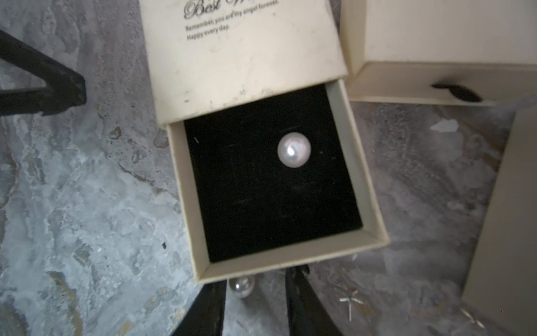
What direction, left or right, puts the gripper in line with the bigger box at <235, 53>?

left

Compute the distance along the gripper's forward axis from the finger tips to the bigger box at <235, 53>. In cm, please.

3.8 centimetres

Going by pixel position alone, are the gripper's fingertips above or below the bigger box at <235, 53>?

below

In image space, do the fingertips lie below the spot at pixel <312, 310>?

no

